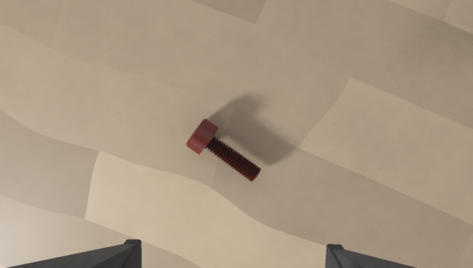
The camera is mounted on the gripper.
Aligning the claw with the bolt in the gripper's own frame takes 9 mm left and 34 mm up.
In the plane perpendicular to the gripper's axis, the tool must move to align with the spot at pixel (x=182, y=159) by 37 mm left and 24 mm up.
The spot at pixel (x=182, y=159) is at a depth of 235 mm.
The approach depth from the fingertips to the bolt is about 76 mm.
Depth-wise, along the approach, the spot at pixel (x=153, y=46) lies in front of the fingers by 91 mm.
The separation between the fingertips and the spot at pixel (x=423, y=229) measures 170 mm.
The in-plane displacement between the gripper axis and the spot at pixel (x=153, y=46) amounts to 55 mm left and 102 mm up.
